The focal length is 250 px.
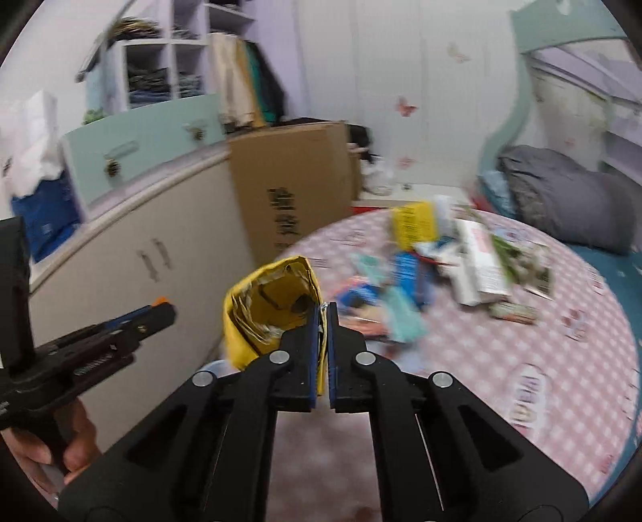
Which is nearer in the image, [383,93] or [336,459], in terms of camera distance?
[336,459]

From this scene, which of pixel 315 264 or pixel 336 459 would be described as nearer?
pixel 336 459

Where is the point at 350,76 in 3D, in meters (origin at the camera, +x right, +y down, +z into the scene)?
(0.167, -1.014, 1.215)

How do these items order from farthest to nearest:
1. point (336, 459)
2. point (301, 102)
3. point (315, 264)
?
point (301, 102) > point (315, 264) > point (336, 459)

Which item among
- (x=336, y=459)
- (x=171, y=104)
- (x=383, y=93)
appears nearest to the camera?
(x=336, y=459)

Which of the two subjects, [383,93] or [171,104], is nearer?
[171,104]

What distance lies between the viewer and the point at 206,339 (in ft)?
3.004

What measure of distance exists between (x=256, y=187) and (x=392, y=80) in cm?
101.1

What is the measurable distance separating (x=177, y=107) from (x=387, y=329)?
1019mm

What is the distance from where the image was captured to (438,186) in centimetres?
140.7

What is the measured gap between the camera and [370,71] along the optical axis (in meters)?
1.169

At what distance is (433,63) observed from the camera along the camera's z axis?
1028mm

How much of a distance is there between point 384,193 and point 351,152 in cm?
30.6

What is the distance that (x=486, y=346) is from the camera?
191 mm

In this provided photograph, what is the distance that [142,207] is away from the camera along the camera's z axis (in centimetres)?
59.8

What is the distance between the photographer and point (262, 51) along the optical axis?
1104mm

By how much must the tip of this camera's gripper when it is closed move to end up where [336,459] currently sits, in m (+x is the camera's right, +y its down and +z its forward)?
(0.009, 0.118, 0.001)

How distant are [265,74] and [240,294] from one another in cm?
135.5

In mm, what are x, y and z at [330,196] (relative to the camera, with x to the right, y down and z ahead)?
(31, -192, 933)

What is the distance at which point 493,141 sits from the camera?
45.07 inches

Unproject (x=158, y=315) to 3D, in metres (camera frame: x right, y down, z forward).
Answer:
(-0.121, 0.050, 0.148)

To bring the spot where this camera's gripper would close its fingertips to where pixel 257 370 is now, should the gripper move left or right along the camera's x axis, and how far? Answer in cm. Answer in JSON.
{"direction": "left", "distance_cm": 2.2}

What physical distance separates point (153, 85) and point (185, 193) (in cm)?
45.7

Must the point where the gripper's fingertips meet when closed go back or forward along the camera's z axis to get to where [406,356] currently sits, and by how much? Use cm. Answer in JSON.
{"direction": "forward", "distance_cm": 7.4}

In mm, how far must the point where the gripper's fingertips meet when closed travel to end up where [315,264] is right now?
212

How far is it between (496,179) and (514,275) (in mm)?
1235

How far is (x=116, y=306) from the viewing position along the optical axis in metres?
0.516
